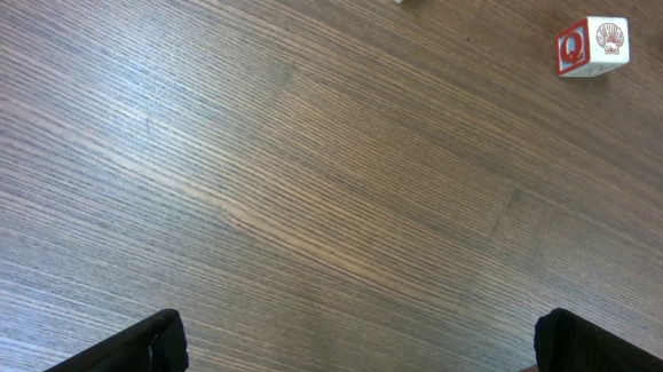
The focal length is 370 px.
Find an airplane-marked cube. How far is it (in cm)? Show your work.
Location: (591, 44)
Edges: (592, 16), (592, 76)
Apparent span = 76 - 16 = 60 px
Physical span ~ 3.9 cm
Distance = focal length * physical span / apparent span = 370 * 3.9 / 60 = 24.1 cm
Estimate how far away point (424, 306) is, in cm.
23.8
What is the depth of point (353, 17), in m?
0.232
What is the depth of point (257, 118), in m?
0.218
